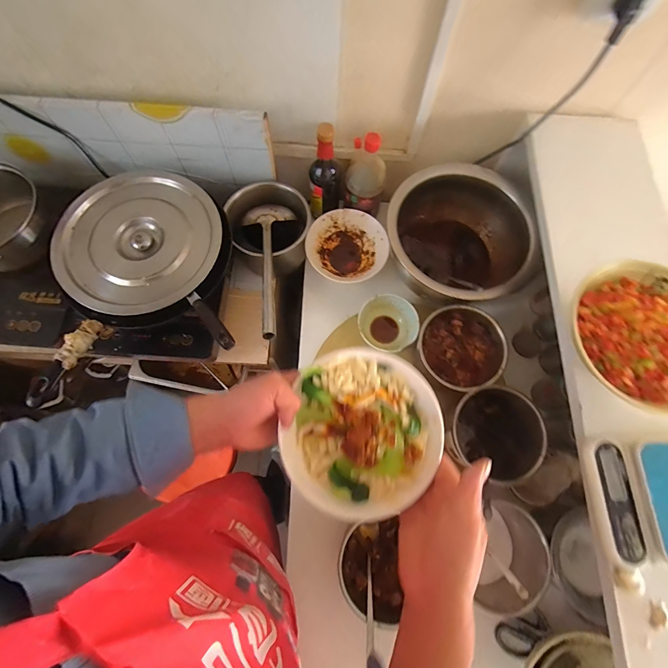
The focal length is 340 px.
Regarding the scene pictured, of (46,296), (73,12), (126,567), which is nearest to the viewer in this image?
(126,567)

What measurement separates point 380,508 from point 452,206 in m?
0.632

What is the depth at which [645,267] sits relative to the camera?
44.6cm

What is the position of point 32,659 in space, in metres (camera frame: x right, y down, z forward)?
(-0.153, 0.165, 0.172)

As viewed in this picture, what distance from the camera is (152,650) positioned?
0.701 ft

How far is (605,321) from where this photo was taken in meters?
0.416

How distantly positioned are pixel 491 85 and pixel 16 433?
0.783 metres

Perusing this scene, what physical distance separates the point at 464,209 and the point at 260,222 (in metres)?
0.435

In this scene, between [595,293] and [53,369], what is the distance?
782mm

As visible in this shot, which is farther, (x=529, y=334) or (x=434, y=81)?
(x=529, y=334)

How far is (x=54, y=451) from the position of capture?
0.312 metres

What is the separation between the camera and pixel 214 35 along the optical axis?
52.1 cm

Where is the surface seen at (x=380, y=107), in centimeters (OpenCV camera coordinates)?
(8.4, -40.5, 60.9)

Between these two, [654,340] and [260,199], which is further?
[260,199]

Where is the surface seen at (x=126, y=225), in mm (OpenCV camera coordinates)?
(-373, -196, 613)

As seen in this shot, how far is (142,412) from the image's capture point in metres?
0.341

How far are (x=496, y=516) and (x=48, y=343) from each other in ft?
2.993

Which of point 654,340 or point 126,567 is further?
point 654,340

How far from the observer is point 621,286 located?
43.8 centimetres

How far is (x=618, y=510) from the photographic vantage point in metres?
0.404

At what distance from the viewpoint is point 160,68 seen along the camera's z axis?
1.779ft

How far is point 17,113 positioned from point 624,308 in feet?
3.095

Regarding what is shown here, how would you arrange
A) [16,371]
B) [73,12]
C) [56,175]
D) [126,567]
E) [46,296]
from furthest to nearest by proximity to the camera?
[16,371]
[56,175]
[46,296]
[73,12]
[126,567]
